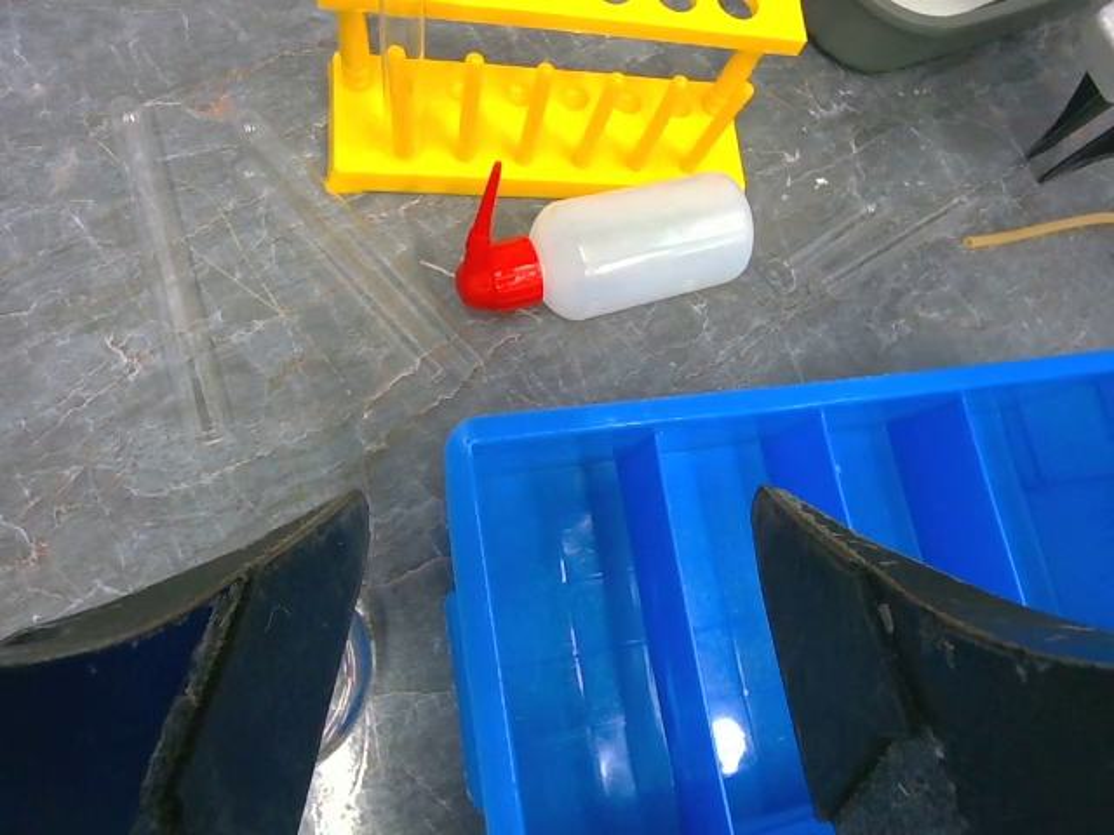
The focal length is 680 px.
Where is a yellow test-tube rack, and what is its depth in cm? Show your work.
Location: (404, 134)
Opposite edges: (331, 99), (751, 99)
Apparent size = 751 - 331 = 420 px
Actual size ≈ 21.5 cm
Distance = focal length × actual size / apparent size = 680 × 21.5 / 420 = 34.8 cm
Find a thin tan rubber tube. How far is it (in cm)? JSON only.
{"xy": [1062, 227], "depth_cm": 46.1}
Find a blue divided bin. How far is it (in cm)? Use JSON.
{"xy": [624, 708], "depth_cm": 31.9}
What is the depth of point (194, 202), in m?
0.34
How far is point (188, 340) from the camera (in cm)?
32.1
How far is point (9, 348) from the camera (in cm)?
30.3
